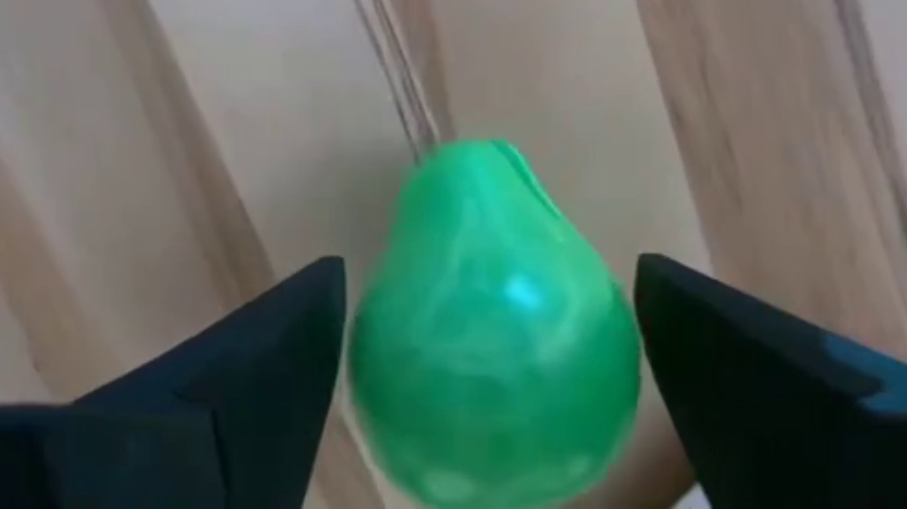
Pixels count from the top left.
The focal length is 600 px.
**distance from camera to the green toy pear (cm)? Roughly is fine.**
9 cm

